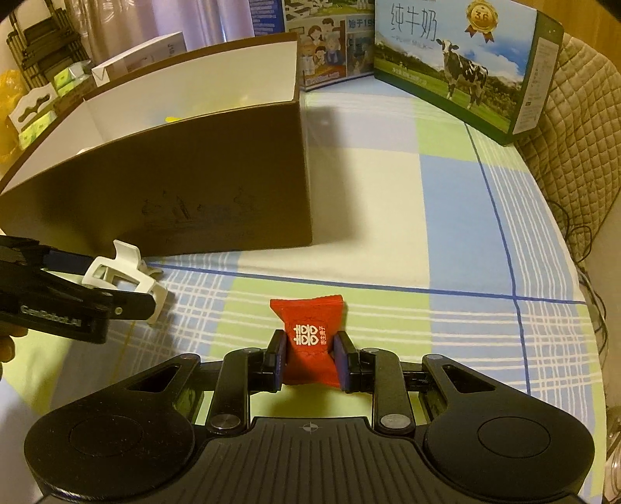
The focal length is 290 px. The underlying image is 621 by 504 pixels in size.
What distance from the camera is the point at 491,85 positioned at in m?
0.262

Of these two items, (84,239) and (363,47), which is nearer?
(84,239)

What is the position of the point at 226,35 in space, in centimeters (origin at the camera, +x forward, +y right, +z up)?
(101.5, -40.6, 112.3)

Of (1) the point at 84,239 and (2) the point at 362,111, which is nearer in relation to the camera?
(1) the point at 84,239

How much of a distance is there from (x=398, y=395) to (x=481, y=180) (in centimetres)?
28.8

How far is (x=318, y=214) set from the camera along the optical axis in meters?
0.251

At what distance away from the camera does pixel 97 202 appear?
6.82 inches

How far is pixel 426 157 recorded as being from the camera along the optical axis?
0.293 meters

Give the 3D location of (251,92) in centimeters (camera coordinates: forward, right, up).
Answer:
(33.8, -8.1, 24.0)

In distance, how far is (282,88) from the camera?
33.6 cm

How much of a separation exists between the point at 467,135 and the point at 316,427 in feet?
1.310

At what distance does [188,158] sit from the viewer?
6.08 inches

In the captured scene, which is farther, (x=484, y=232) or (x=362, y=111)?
(x=362, y=111)

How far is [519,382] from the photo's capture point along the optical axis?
0.503 feet

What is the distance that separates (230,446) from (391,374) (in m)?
0.052

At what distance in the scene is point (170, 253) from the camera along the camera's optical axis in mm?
231

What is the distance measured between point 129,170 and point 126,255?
84 millimetres
